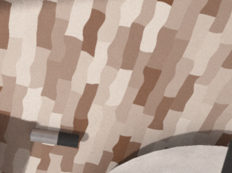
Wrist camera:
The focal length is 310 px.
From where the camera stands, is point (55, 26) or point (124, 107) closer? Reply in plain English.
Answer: point (55, 26)
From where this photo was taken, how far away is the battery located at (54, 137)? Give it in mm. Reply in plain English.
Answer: The battery located at (54, 137) sits about 317 mm away.
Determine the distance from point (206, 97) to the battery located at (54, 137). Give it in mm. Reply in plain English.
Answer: 159 mm or so.
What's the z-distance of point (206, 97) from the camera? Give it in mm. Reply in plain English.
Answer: It's roughly 312 mm from the lens.
